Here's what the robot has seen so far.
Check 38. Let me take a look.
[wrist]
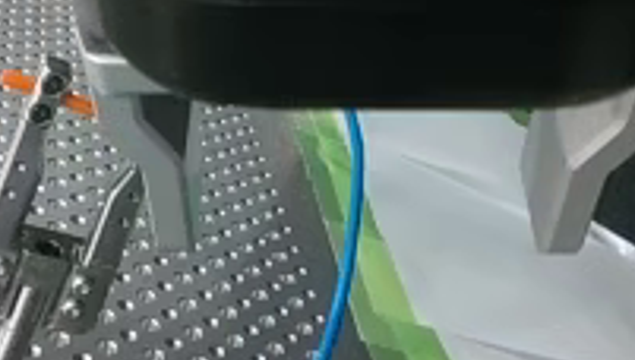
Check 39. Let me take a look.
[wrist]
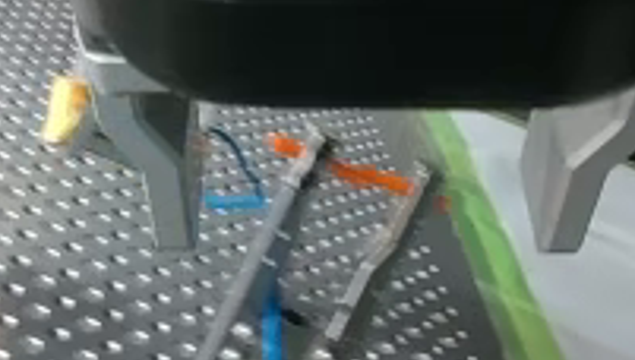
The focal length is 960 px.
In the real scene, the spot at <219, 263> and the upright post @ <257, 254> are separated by 25.9 cm, point to point.
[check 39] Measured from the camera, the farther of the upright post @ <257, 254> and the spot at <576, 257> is the spot at <576, 257>.
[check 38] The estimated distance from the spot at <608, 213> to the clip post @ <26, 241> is 71.8 cm.
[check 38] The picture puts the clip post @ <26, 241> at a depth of 21.4 cm.
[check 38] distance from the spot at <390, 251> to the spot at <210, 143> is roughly 13.0 cm
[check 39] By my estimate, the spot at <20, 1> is 63.0 cm from the camera.
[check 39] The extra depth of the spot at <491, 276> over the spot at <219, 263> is 11.4 cm.
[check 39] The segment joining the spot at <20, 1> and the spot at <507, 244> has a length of 35.6 cm.
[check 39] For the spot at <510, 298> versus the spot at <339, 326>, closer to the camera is the spot at <339, 326>.
